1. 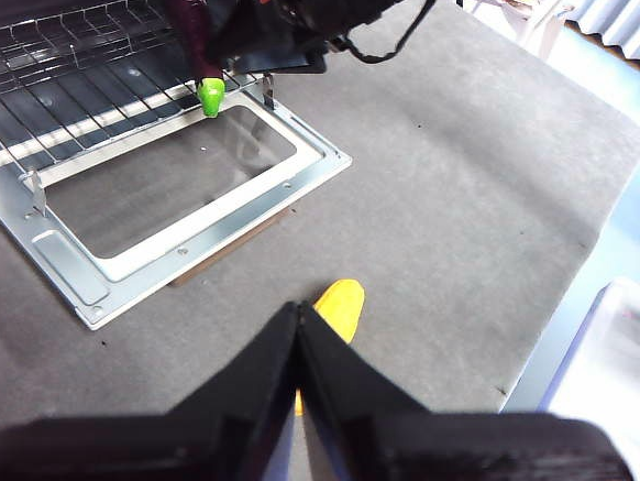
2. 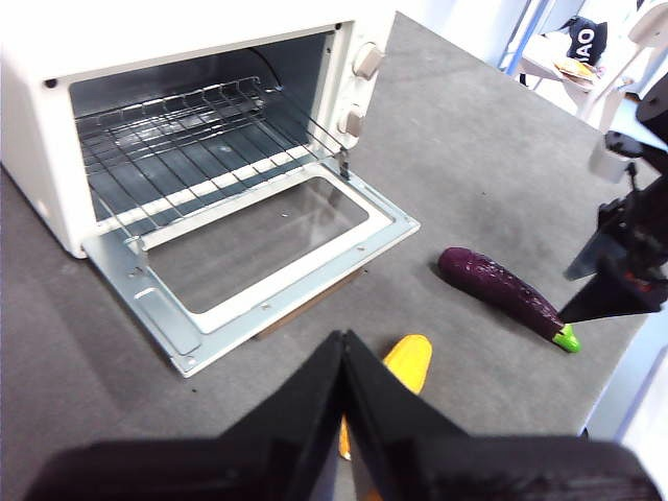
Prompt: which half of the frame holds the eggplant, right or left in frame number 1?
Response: Left.

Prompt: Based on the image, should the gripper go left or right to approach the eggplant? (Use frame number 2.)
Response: Right.

